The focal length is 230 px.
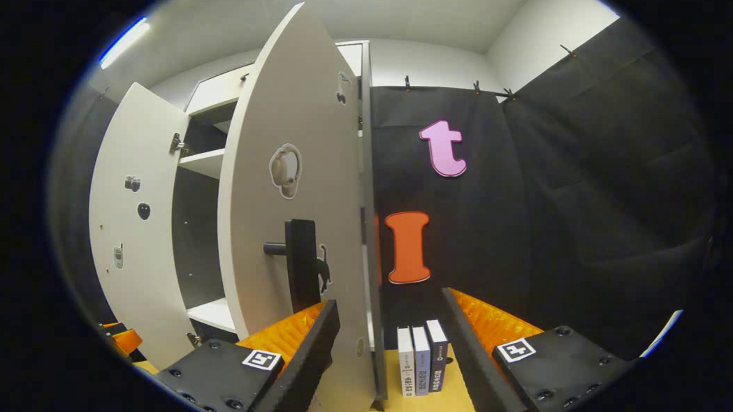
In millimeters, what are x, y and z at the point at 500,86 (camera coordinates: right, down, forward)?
(1154, -1189, 1412)

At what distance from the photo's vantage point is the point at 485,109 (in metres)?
0.897

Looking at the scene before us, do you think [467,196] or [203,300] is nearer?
[203,300]

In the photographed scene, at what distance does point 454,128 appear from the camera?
891 mm

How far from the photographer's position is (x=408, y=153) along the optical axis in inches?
34.50

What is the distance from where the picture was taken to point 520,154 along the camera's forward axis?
2.724ft

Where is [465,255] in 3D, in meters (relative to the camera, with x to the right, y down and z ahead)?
(0.390, 0.227, 0.799)

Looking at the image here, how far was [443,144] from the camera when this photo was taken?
2.880 feet

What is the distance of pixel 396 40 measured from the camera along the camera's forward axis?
1.546 meters

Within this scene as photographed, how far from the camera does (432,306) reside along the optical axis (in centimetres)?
77.9

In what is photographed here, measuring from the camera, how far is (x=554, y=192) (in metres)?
0.676

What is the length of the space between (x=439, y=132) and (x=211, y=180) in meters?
0.923

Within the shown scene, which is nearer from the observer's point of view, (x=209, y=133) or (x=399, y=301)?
(x=209, y=133)

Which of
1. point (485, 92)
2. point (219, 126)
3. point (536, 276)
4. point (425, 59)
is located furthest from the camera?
point (425, 59)

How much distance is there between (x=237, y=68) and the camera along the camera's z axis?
0.455 meters

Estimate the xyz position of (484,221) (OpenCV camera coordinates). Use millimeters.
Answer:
(478, 71, 812)

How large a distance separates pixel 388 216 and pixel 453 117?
1.987 ft

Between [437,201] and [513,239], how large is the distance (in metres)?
0.389

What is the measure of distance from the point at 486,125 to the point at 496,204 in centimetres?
43.8

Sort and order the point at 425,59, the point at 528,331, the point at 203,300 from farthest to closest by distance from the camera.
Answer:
the point at 425,59, the point at 203,300, the point at 528,331

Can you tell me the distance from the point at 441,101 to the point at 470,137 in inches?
10.06

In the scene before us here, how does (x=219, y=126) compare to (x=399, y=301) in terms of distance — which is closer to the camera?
(x=219, y=126)

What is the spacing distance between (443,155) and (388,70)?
3.625ft
